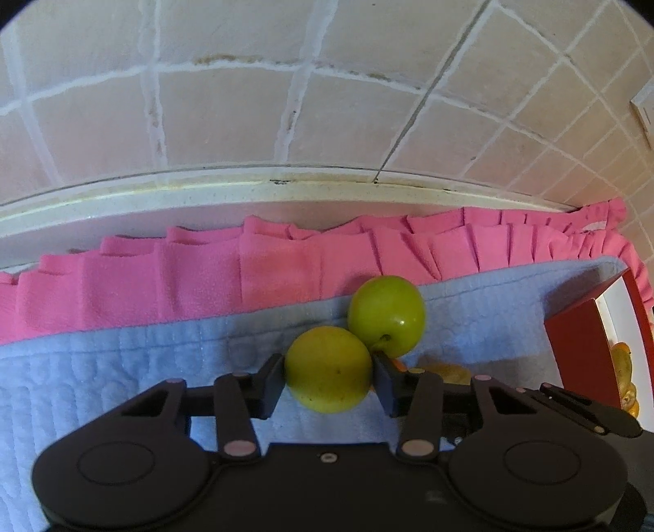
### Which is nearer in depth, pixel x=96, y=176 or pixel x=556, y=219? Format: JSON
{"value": "pixel x=96, y=176"}

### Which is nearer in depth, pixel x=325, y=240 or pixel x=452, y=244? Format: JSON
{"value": "pixel x=325, y=240"}

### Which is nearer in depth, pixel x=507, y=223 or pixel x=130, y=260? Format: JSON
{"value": "pixel x=130, y=260"}

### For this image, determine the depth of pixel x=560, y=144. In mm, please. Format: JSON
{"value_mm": 199}

